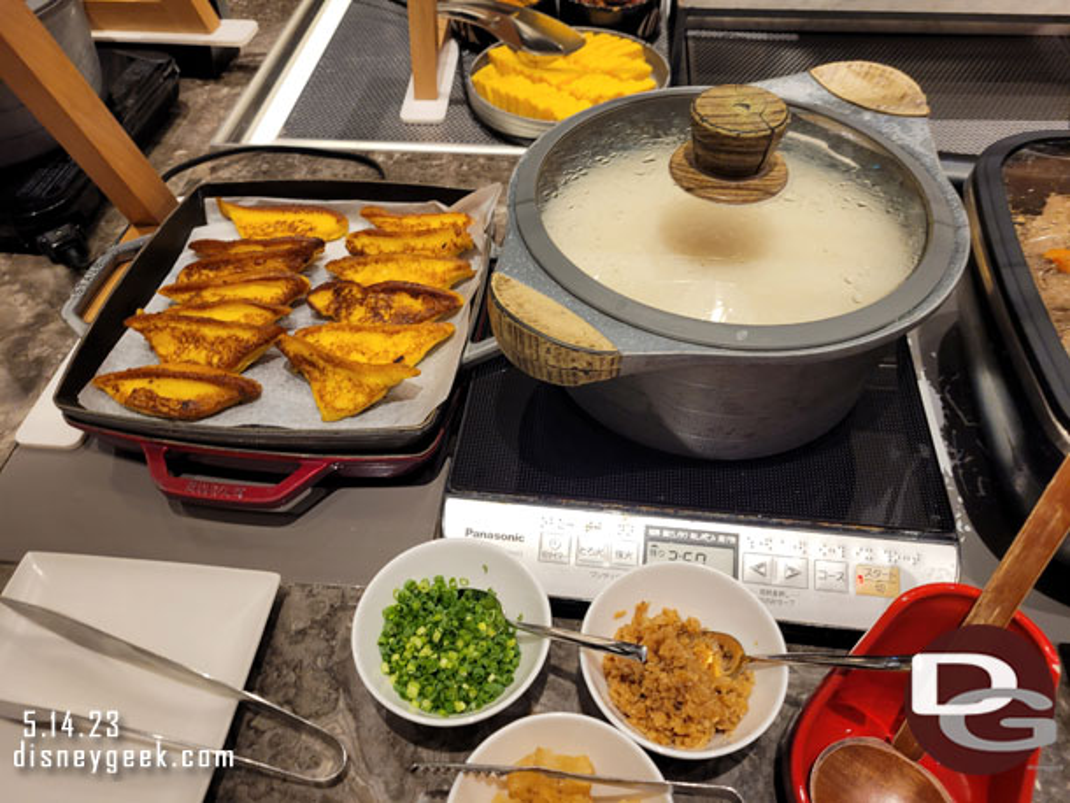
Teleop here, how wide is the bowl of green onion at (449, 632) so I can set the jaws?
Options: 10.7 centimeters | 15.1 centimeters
10.7 centimeters
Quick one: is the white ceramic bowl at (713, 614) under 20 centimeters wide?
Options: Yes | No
Yes
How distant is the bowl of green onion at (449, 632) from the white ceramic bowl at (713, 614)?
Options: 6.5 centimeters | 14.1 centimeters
14.1 centimeters
